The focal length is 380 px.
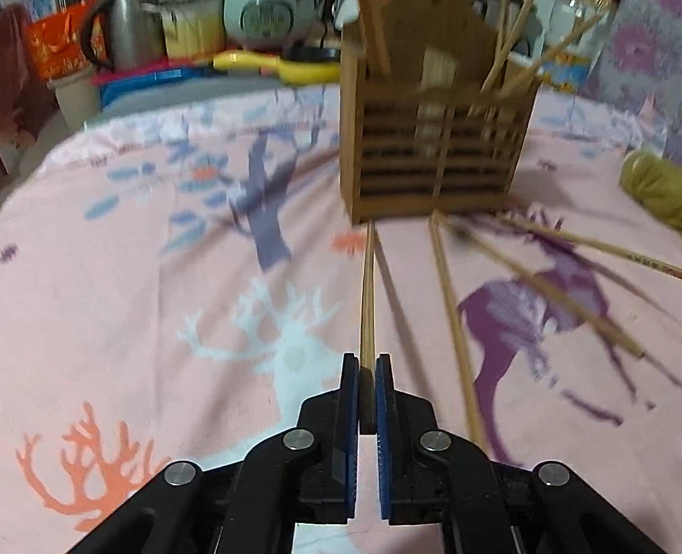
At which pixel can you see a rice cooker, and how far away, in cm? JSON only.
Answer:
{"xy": [270, 10], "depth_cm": 66.0}

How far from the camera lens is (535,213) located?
12.52 inches

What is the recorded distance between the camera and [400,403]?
3.70 inches

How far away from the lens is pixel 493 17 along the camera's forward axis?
702 mm

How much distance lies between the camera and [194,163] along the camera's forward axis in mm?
369

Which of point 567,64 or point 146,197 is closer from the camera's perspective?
point 146,197

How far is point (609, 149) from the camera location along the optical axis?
1.515 feet

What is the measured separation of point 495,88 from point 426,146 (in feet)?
0.311

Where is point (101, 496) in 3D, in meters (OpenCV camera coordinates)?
(-0.124, 0.111, 0.141)

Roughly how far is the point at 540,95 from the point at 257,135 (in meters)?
0.492

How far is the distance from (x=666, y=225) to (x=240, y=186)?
47.9 centimetres

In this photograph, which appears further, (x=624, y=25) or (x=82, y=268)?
(x=624, y=25)

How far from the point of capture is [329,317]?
0.233 meters

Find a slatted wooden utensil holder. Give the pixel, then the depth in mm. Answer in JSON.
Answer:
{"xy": [437, 145], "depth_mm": 267}

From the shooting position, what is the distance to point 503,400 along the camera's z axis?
0.633 ft

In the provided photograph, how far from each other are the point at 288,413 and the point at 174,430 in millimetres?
62

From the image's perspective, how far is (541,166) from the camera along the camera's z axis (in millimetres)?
392

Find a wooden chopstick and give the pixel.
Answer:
(367,282)

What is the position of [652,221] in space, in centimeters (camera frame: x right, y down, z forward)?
(36.2, -6.4, 33.2)
